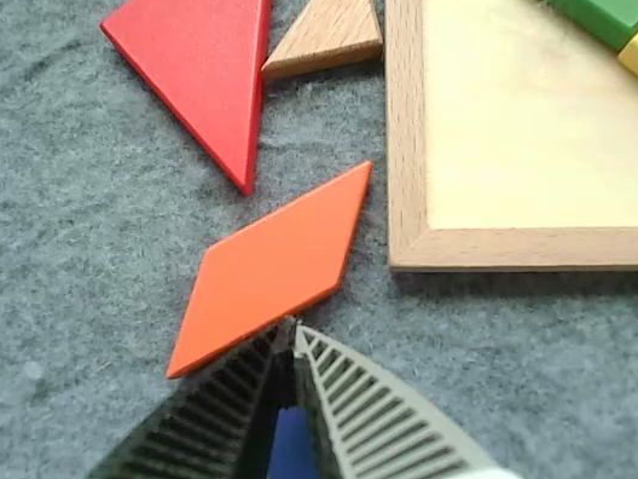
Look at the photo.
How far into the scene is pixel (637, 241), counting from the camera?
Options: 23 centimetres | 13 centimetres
13 centimetres
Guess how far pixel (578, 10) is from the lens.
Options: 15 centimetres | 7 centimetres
15 centimetres
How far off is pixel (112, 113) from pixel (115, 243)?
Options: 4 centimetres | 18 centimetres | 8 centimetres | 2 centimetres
4 centimetres
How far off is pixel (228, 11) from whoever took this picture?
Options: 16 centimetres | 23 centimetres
16 centimetres
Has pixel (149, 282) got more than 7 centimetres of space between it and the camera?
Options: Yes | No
Yes
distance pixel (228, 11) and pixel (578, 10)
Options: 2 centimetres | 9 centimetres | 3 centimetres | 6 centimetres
9 centimetres
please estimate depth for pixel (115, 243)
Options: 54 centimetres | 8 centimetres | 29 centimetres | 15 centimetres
15 centimetres
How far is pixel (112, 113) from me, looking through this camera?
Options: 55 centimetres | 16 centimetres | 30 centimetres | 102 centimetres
16 centimetres
